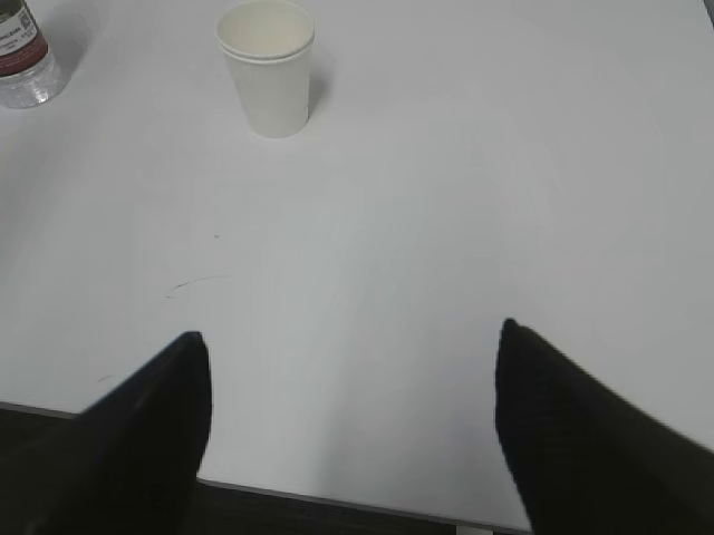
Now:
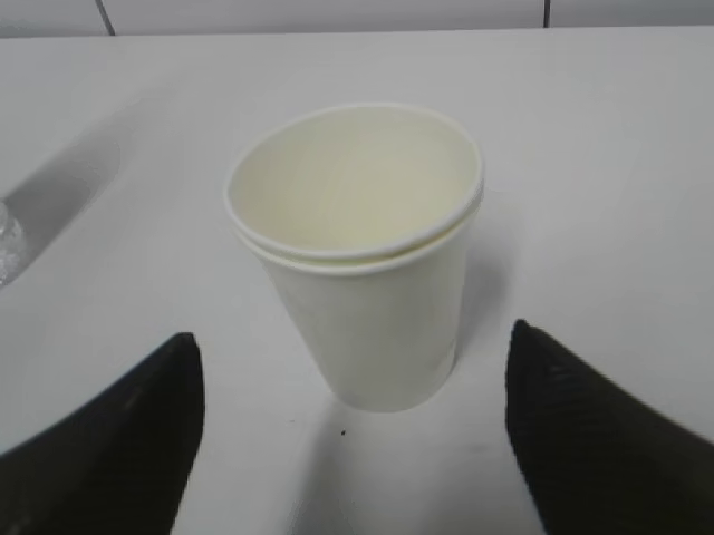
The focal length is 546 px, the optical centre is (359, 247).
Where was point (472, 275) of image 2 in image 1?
[315, 85]
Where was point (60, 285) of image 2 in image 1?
[92, 94]
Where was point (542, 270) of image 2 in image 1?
[346, 82]
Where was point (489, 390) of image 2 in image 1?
[321, 127]
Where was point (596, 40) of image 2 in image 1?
out of view
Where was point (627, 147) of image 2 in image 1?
[392, 24]
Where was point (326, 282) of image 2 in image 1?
[259, 68]
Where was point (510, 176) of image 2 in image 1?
[334, 38]
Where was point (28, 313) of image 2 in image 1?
[79, 108]
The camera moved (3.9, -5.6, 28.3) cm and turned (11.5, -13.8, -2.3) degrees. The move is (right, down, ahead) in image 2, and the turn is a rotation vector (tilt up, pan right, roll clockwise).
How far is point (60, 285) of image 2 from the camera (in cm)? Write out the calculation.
Match in image 1: (92, 94)
Lens distortion: small
With the camera's turn undone = (92, 94) rotated by (-11.5, 13.8, 2.3) degrees = (250, 208)
Parallax in x = 250 - 60 = 190 px
Pixels from centre = 250 - 359 = -109 px
Depth = (focal length * move right - pixels from centre * move ahead) / parallax = (546 * 3.9 - (-109) * 28.3) / 190 = (2129.4 - (-3084.7)) / 190 = 5214.1 / 190 = 27.4 cm
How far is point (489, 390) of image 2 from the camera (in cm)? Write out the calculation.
Match in image 1: (321, 127)
Lens distortion: small
With the camera's turn undone = (321, 127) rotated by (-11.5, 13.8, 2.3) degrees = (456, 239)
Parallax in y = 239 - 390 = -151 px
Pixels from centre = 239 - 247 = -8 px
Depth = (focal length * move down - pixels from centre * move ahead) / parallax = (546 * (-5.6) - (-8) * 28.3) / (-151) = (-3057.6 - (-226.4)) / (-151) = -2831.2 / (-151) = 18.7 cm
